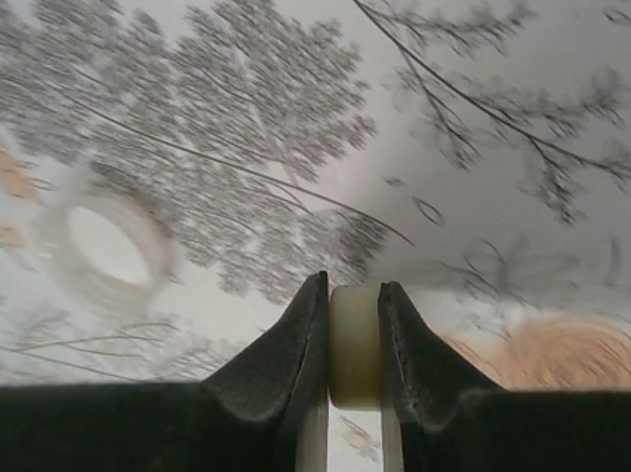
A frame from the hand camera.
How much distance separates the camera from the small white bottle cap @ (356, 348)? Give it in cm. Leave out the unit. 13.1
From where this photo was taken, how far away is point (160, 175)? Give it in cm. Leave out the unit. 16.7
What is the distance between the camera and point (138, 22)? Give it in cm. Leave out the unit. 14.5
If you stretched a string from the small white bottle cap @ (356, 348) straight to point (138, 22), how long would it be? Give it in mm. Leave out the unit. 95
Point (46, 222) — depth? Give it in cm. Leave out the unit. 19.6
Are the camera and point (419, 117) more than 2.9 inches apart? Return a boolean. True
